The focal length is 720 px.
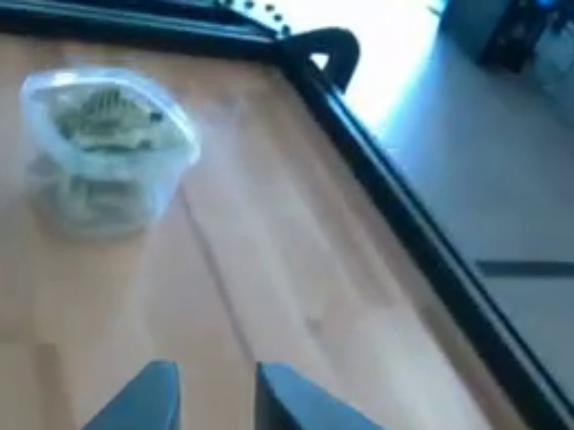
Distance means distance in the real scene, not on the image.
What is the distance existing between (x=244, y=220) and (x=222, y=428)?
15.6 cm

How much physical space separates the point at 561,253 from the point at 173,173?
221.1cm

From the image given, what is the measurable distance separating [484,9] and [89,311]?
3414 mm

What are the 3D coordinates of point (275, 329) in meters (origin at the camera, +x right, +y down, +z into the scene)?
(-0.007, 0.058, 0.368)

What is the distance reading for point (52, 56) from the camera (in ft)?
1.671

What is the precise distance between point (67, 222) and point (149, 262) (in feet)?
0.156

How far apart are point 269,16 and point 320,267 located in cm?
30.1

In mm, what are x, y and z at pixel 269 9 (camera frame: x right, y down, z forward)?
(-19, -180, 663)

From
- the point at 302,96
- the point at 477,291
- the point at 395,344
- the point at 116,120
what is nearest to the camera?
the point at 116,120

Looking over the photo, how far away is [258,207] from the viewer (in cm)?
44.9

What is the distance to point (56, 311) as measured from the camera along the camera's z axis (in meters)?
0.322

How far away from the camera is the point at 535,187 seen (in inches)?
106.81

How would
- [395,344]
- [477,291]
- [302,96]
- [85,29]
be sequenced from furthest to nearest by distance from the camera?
1. [302,96]
2. [85,29]
3. [477,291]
4. [395,344]

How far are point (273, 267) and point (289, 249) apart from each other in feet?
0.068

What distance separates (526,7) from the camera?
3424mm

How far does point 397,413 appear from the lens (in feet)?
1.154

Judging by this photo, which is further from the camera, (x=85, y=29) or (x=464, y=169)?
(x=464, y=169)

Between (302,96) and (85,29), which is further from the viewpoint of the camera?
(302,96)

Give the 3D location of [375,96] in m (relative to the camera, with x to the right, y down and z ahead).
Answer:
(0.321, -0.446, 2.900)

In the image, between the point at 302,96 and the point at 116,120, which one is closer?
the point at 116,120

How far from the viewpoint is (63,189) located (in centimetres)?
34.8

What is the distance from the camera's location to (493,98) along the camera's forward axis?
3.261 m

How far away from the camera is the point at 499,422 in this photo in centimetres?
37.3
